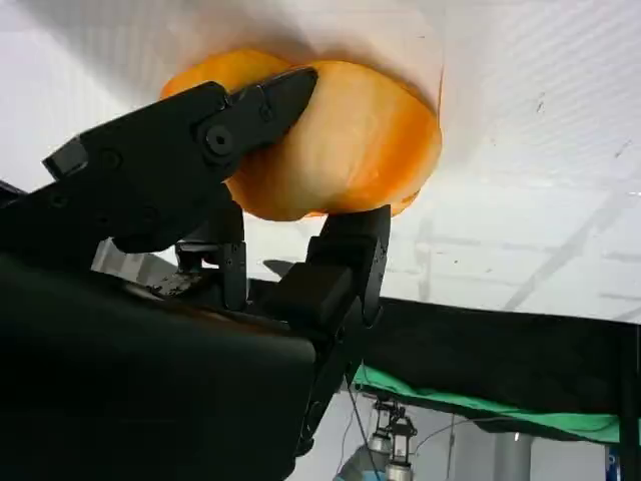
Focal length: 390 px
* **lens-to-point at (537,326) distance:** 701 mm
* **lens-to-point at (462,115) distance:** 149 mm
* **lens-to-point at (7,120) distance:** 234 mm
* **lens-to-point at (470,59) distance:** 124 mm
* **lens-to-point at (173,40) distance:** 144 mm
